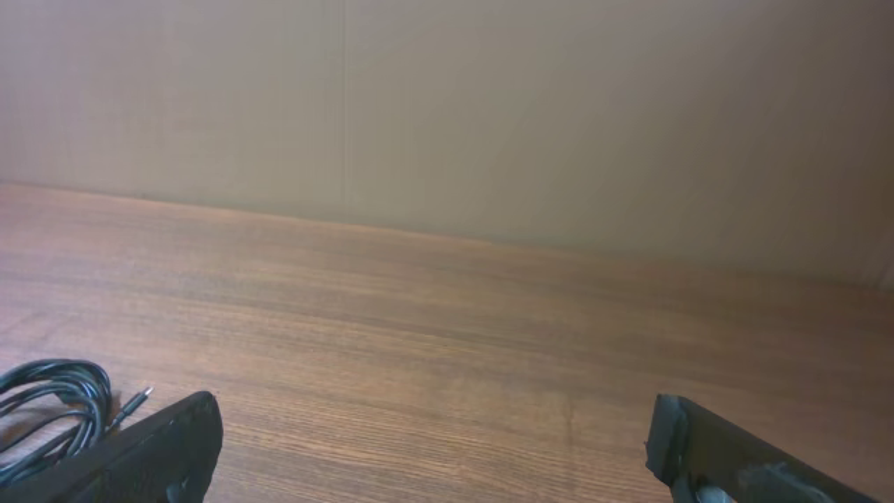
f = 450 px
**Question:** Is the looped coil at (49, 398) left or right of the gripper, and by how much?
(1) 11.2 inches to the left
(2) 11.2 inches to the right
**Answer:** (1)

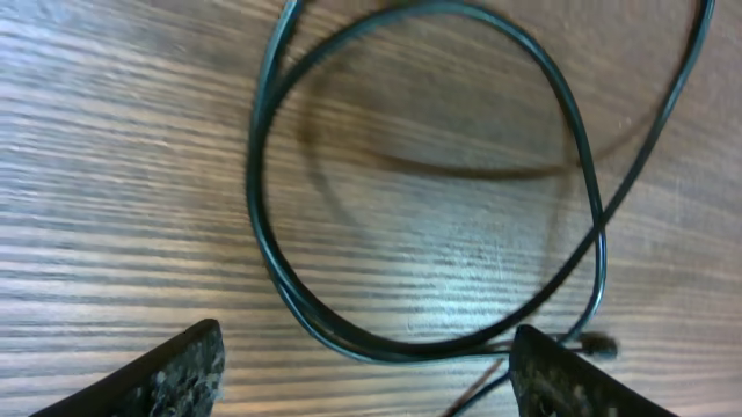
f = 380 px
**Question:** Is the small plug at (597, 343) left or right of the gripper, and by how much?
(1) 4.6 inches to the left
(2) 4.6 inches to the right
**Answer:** (2)

